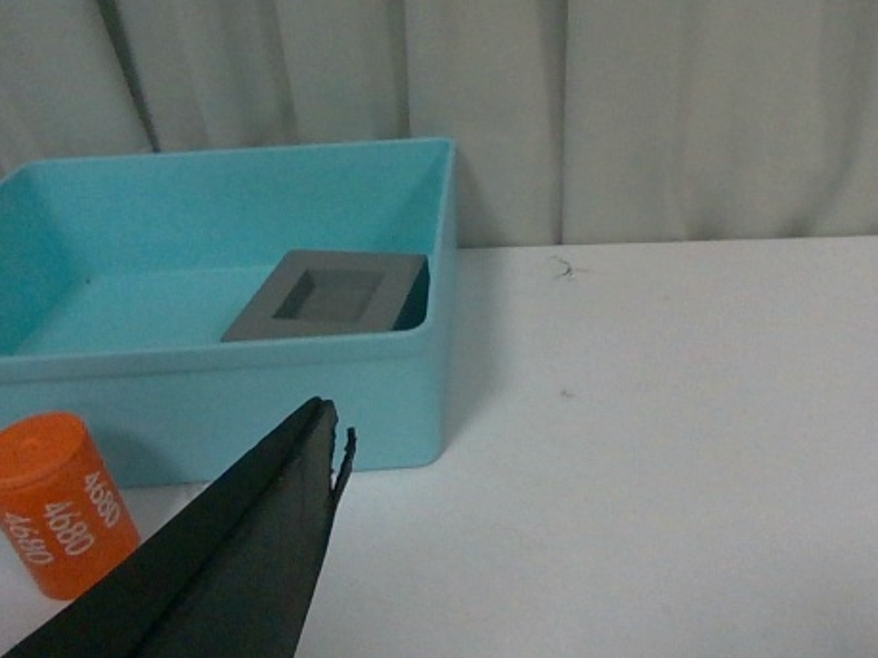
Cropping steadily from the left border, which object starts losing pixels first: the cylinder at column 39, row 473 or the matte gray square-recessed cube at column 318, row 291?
the cylinder
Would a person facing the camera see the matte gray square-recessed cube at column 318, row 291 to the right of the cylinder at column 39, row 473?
no
